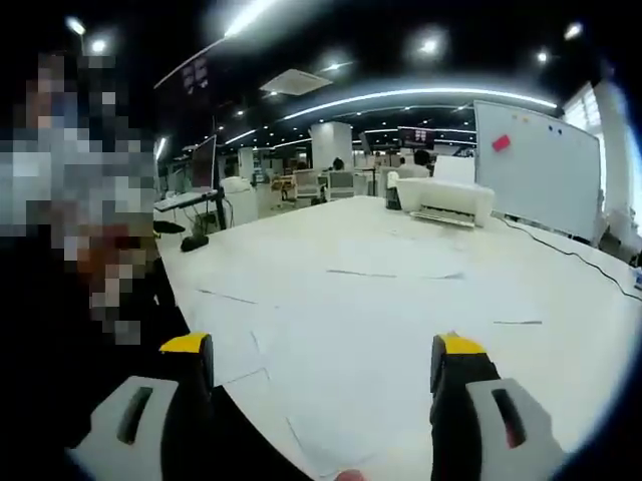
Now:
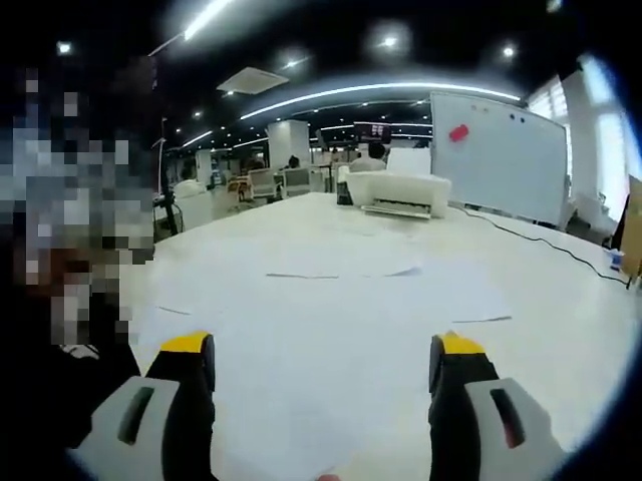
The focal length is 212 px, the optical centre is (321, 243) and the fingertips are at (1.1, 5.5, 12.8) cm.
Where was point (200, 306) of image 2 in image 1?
[251, 296]
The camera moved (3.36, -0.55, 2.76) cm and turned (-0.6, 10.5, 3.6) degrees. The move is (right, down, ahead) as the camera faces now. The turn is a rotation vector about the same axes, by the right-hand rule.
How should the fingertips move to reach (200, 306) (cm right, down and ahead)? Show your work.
Match in image 1: (251, 296)
Lens distortion: too large to triangulate
Depth by eye ≈ 28.7 cm
Right of the camera ≈ -19.5 cm
Down from the camera ≈ 10.1 cm
Offset = (right, down, depth) - fingertips = (-19.5, 10.1, 28.7) - (1.1, 5.5, 12.8) = (-20.6, 4.6, 15.9) cm
Between the fingers? no
